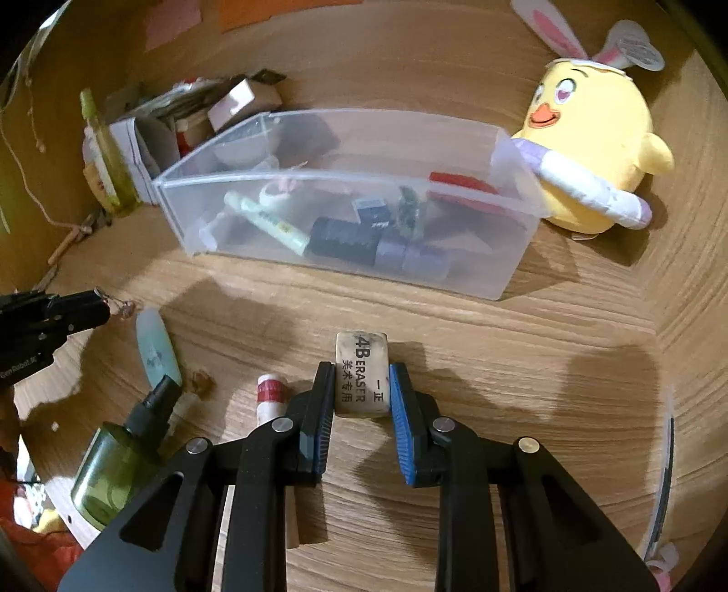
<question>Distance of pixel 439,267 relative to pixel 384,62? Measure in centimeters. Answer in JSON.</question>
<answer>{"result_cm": 27.5}</answer>
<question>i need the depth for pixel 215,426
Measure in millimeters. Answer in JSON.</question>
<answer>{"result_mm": 124}</answer>
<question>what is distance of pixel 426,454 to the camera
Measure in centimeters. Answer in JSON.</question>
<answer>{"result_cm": 6.7}</answer>
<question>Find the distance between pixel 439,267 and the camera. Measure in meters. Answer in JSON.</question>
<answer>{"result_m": 0.161}</answer>
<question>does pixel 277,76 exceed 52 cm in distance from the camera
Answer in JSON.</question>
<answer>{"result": false}</answer>
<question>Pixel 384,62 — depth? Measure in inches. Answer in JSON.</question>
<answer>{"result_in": 9.5}</answer>
